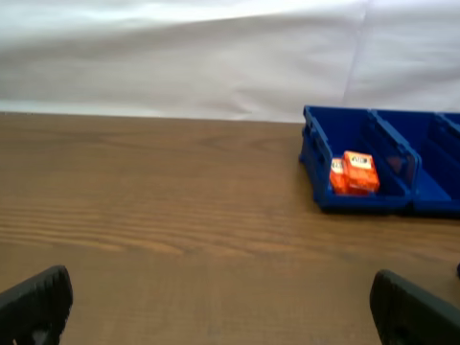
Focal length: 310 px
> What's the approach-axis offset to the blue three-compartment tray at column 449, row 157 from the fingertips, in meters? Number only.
0.323
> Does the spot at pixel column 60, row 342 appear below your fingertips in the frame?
yes
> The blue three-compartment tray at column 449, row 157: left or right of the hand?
right
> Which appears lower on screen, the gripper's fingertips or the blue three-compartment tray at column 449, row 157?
the gripper's fingertips
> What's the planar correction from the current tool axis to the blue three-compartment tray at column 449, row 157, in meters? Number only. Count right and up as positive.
0.291, -0.090
